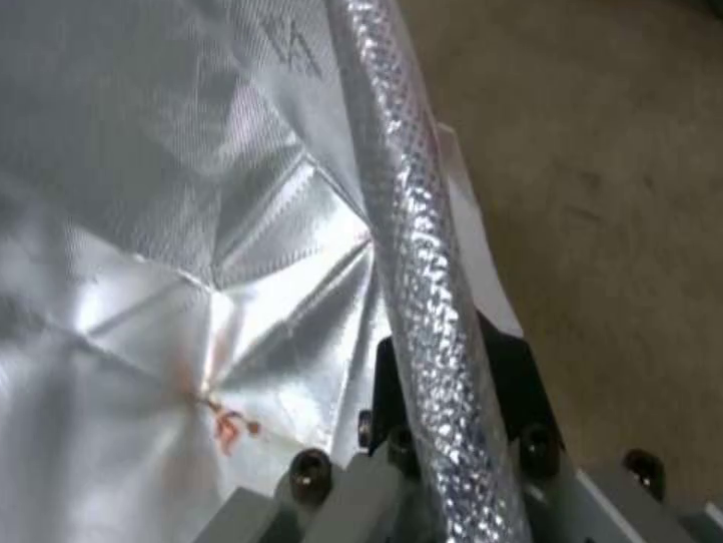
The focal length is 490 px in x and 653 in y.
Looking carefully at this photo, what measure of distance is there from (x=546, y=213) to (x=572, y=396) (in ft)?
0.674

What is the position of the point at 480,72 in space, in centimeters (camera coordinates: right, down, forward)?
(19.5, -24.4, 79.8)

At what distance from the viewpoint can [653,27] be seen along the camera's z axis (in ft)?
2.493

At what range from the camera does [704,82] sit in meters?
0.676

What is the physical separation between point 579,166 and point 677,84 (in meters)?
0.198

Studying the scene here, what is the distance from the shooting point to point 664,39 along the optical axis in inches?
29.15

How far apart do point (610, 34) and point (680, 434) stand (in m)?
0.533

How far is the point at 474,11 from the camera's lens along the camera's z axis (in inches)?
34.96

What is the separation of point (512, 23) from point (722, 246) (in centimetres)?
46.1

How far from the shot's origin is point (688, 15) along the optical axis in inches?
29.69

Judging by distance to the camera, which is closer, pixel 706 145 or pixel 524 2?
pixel 706 145

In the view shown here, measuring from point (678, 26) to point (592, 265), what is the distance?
1.347ft

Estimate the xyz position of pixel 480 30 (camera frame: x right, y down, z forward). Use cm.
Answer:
(20.9, -31.6, 85.4)

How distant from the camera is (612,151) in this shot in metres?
0.650

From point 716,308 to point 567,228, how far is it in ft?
0.587

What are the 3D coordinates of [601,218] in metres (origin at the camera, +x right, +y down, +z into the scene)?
(0.305, -0.050, 0.597)

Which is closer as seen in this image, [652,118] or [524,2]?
[652,118]

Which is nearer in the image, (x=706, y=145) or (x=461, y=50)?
(x=706, y=145)

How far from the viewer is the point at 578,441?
462mm

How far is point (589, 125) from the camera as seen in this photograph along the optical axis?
0.683 meters

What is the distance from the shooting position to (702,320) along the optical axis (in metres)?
0.499
